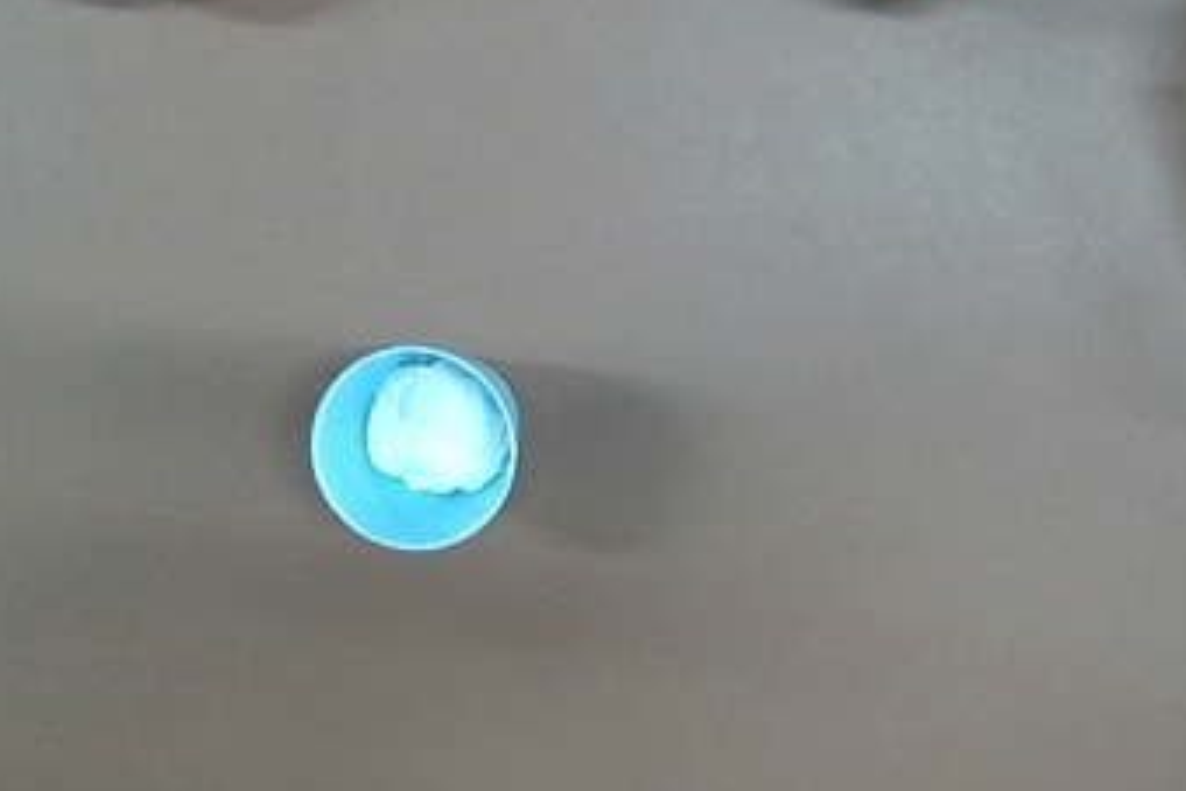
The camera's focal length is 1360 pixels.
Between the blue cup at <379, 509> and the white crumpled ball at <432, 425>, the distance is 4.4cm.
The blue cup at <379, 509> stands 5.7cm high.
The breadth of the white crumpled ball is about 6.1cm.
